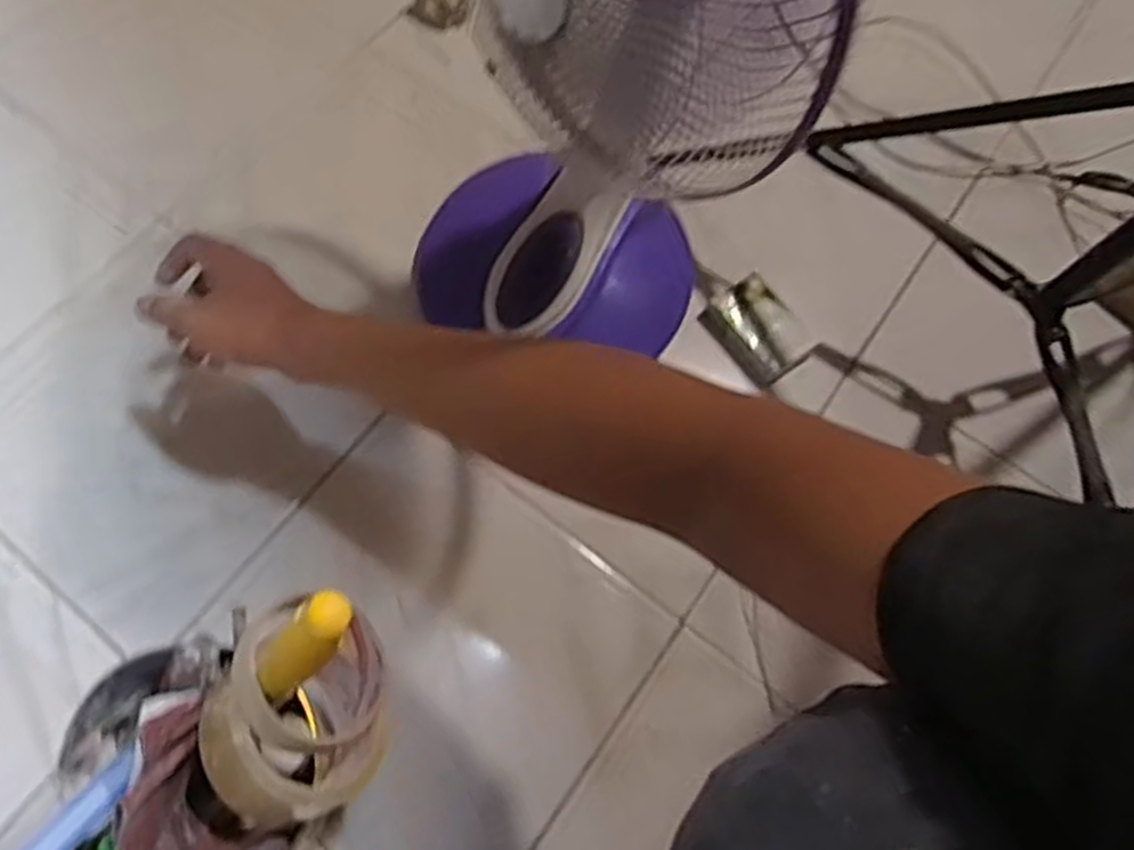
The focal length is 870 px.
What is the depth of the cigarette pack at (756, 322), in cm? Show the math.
Endpoints: (703, 269), (792, 372)
Real size ~ 12.5 cm
Apparent size = sqrt((792 - 703)**2 + (372 - 269)**2) = 136 px
Depth = focal length * real size / apparent size = 870 * 12.5 / 136 = 80.0 cm
